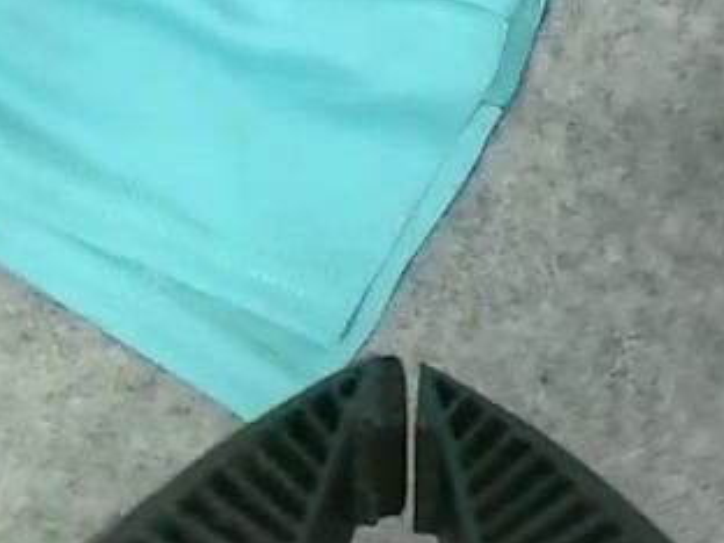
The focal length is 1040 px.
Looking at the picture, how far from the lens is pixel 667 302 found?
0.892 feet

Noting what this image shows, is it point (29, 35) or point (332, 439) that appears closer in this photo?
point (332, 439)

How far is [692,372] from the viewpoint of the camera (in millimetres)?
274

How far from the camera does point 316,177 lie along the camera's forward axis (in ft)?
0.87

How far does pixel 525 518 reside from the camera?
0.343ft

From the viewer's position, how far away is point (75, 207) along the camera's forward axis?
26.3 centimetres

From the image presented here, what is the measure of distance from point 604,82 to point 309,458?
0.578ft

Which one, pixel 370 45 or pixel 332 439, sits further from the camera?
pixel 370 45

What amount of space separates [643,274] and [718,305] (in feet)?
0.07

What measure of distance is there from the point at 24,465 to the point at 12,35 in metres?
0.10

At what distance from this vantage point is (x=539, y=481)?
11.1cm

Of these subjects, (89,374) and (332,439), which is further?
(89,374)

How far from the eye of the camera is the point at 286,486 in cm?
11.2

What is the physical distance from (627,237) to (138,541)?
0.20 metres

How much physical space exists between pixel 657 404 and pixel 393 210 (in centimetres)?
8.8

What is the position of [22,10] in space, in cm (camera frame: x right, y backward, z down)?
(-8.0, -25.7, -6.2)

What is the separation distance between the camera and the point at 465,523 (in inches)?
4.22

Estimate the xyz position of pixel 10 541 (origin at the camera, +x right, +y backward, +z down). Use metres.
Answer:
(-0.085, -0.272, 0.066)

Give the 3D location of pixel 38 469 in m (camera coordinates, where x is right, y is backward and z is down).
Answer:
(-0.079, -0.271, 0.048)

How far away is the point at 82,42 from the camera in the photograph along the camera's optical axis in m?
0.26

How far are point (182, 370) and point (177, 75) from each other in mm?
73
